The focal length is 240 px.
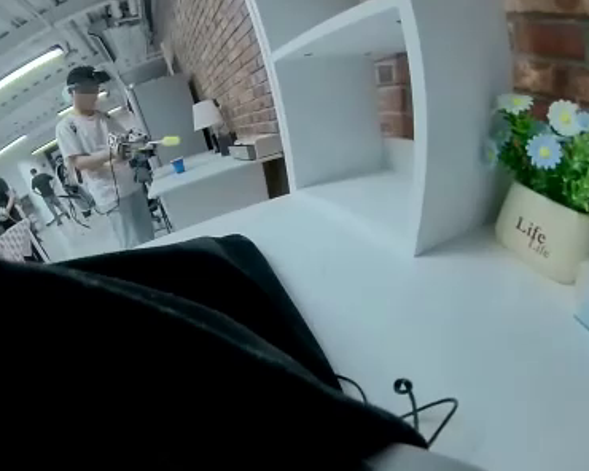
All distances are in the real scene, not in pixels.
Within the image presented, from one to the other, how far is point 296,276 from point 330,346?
3.90 inches

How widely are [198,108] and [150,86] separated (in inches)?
33.47

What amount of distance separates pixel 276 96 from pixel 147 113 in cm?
208.1

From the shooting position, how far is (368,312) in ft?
0.719

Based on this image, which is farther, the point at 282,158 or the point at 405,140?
the point at 282,158

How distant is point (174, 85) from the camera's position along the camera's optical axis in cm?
193.2

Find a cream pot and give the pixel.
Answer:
[545,229]

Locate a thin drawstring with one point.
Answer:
(419, 409)

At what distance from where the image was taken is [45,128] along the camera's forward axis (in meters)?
2.759

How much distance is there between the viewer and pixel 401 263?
0.909 ft

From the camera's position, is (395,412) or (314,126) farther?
(314,126)

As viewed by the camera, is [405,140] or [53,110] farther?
[53,110]

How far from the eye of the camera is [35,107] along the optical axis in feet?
8.293

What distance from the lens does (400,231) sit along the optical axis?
329mm

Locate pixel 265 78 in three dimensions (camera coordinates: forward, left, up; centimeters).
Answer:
(104.8, 8.9, 70.7)

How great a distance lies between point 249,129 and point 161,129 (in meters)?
1.097

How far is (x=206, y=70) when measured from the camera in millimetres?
1637

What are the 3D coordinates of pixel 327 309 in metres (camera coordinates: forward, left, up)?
(0.225, -0.033, -0.067)

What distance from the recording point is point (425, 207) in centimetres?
26.0
